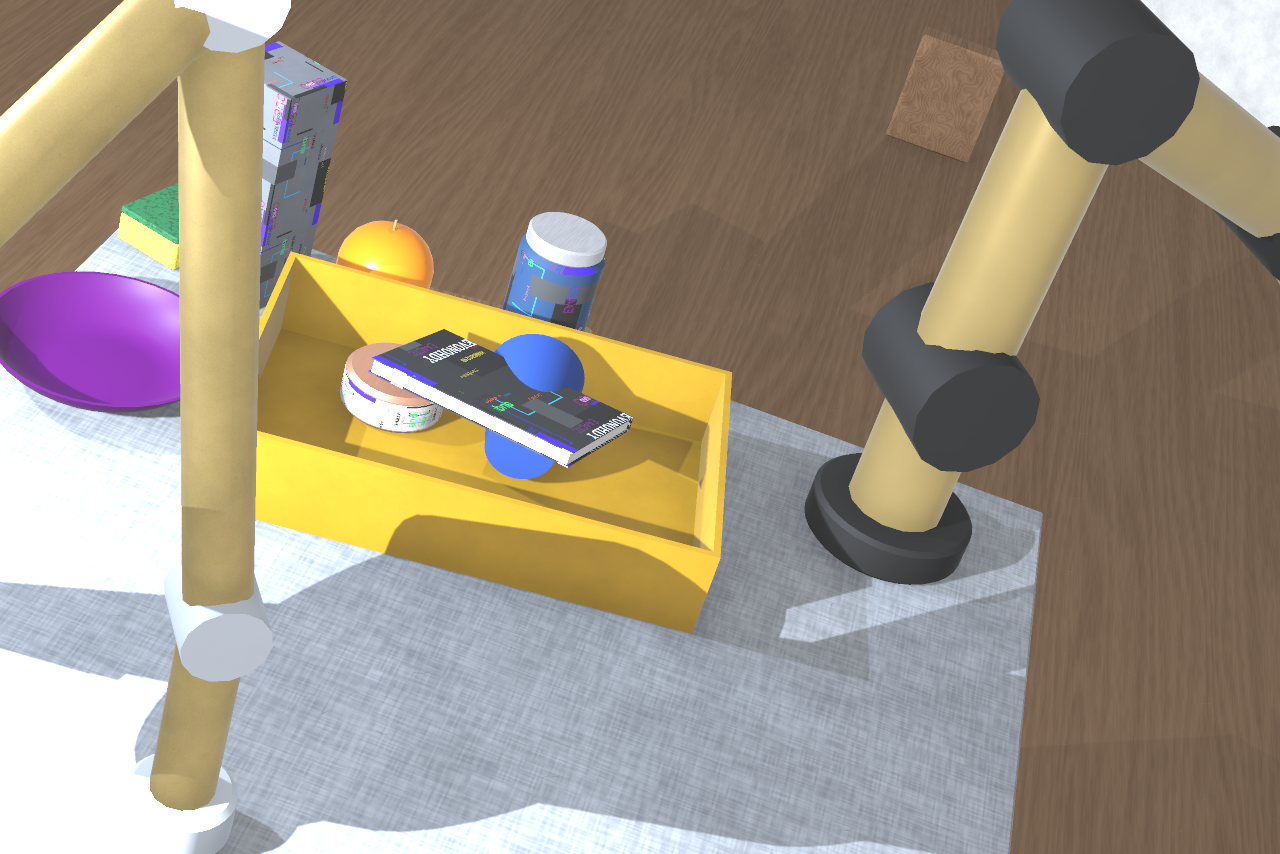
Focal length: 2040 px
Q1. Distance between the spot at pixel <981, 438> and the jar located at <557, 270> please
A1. 0.4 m

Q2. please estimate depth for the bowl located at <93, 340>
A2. 1.6 m

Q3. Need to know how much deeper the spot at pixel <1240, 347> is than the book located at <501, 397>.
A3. 2.2 m

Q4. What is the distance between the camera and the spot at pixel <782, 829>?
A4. 1.4 m

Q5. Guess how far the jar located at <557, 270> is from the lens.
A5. 1.7 m

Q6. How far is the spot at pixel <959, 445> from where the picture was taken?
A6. 1.6 m

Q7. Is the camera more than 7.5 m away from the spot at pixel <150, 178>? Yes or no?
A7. no

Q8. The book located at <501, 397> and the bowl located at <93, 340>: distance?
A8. 0.3 m

